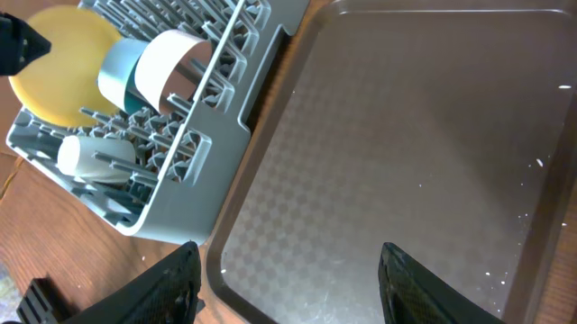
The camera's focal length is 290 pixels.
In this image, the depth of the spot at pixel (301,202) is roughly 330mm.
Comparing how far the spot at pixel (344,25) and the spot at pixel (185,252) are from the camera, the nearer is the spot at pixel (185,252).
Relative to the camera, the spot at pixel (226,281) sits at a depth of 345mm.
From the lens, the spot at pixel (300,281) is about 303mm away.
Judging by eye, the spot at pixel (545,265) is 217mm from the camera.
